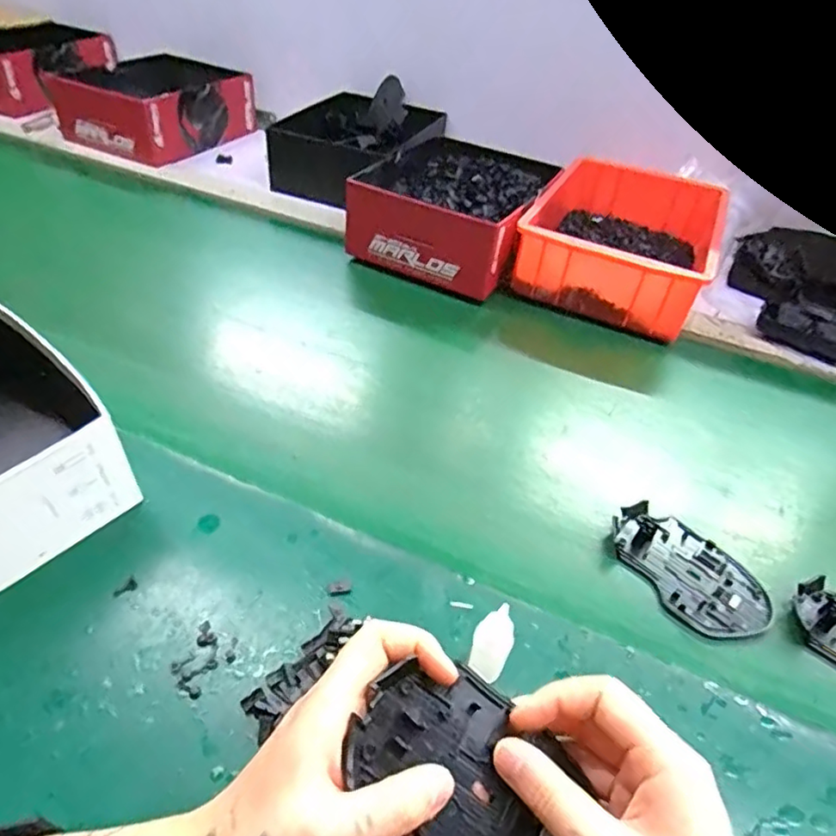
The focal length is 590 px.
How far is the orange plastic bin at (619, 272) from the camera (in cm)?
73.0
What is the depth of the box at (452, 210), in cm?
73.6
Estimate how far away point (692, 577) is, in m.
0.427
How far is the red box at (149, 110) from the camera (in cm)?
94.5
